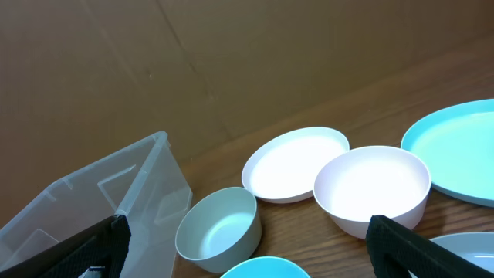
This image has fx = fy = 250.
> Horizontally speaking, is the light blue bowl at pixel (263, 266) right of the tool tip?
yes
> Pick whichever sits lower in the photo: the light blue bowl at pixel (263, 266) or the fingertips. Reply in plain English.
In the photo, the light blue bowl at pixel (263, 266) appears lower than the fingertips.
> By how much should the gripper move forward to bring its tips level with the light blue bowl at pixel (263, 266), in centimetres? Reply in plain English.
Roughly 9.8 centimeters ahead of the tips.
